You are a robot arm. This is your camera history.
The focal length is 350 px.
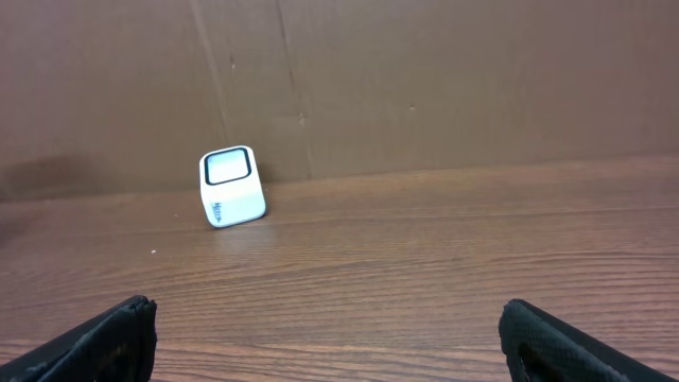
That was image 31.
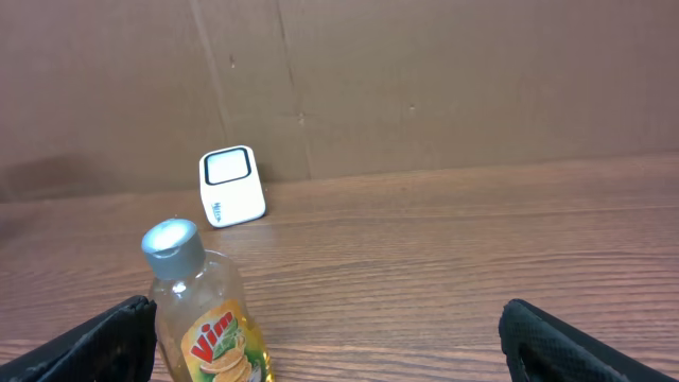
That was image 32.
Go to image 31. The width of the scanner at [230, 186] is 3.5 in.
